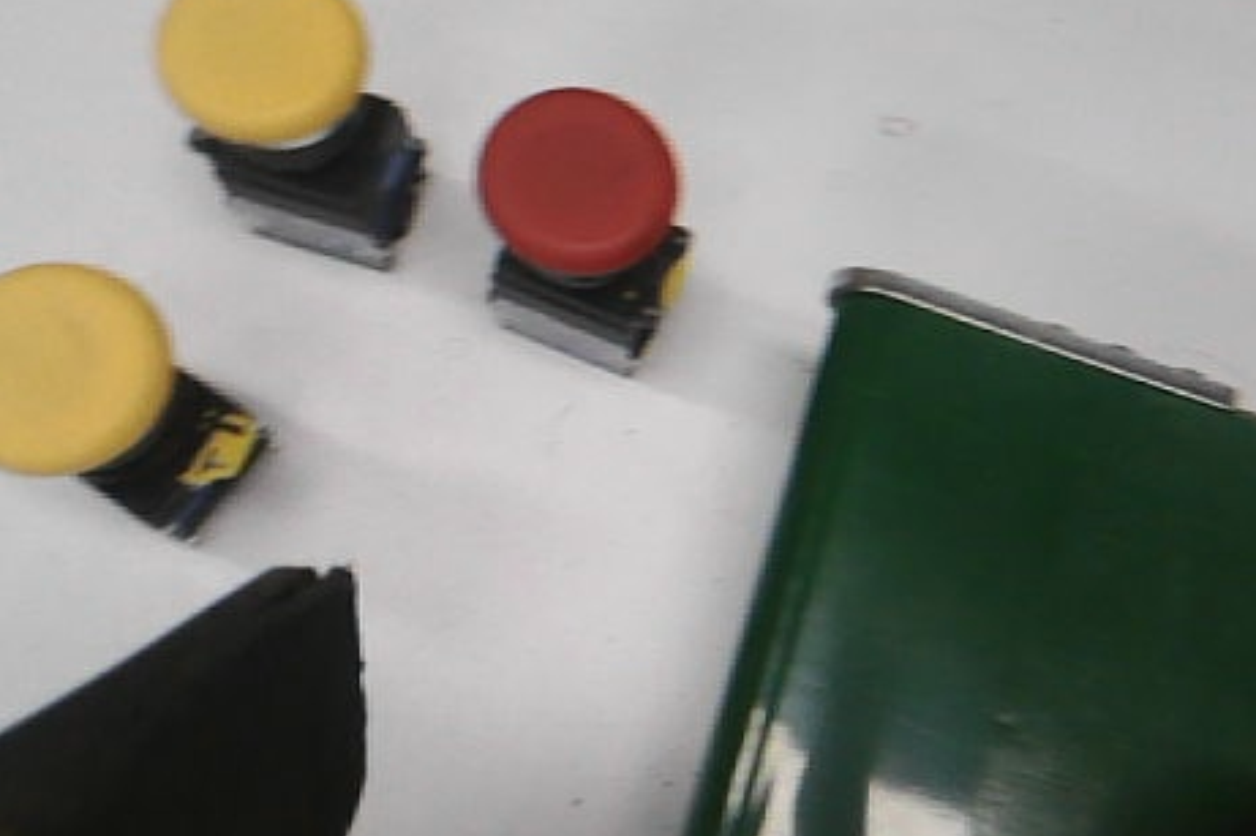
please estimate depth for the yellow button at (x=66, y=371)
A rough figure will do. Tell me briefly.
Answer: Approximately 228 millimetres.
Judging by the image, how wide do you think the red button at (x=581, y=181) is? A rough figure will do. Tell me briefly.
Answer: It's about 36 millimetres across.
